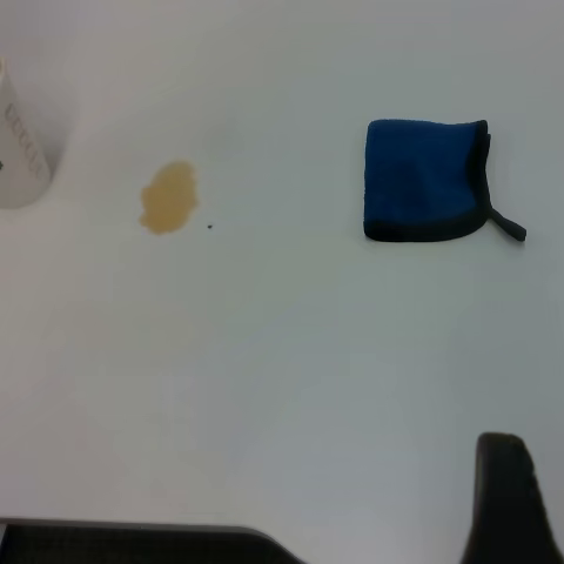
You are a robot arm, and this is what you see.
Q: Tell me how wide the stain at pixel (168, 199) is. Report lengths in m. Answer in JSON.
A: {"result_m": 0.045}
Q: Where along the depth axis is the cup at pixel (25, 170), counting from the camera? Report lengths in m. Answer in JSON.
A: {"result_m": 0.599}
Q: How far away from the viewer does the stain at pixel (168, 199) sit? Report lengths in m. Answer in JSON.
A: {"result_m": 0.616}
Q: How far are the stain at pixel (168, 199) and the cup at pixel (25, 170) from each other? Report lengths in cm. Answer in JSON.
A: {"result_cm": 11.7}
